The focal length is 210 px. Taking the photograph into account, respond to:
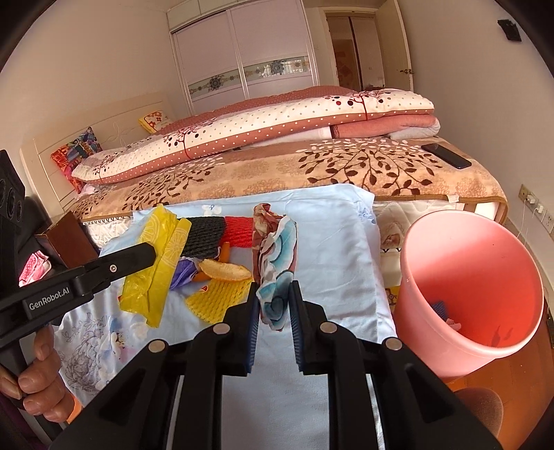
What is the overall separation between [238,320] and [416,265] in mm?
294

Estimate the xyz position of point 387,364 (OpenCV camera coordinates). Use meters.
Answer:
(0.038, 0.044, 0.055)

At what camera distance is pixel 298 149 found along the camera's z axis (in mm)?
558

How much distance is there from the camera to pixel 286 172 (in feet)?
1.561

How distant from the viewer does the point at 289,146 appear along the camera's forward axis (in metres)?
0.598

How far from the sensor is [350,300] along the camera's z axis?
0.206 meters

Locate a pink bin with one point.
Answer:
(474, 277)

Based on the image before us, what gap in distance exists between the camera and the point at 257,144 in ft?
2.147

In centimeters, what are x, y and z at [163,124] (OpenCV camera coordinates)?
(-109.2, -108.5, 167.8)

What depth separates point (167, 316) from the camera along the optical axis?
0.769 ft

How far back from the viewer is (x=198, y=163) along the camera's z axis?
26.36 inches

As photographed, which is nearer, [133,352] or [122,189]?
[133,352]

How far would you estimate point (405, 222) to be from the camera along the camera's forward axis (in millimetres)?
436

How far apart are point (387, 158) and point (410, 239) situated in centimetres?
31.1

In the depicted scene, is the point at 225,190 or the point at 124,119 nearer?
the point at 225,190

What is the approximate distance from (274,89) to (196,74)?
1119mm

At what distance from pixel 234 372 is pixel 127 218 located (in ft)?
2.477

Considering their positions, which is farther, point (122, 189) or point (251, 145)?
point (122, 189)

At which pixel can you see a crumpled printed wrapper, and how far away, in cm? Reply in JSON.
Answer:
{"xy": [275, 256], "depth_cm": 11.6}

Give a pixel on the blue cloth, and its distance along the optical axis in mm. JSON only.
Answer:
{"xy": [331, 249], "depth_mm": 280}
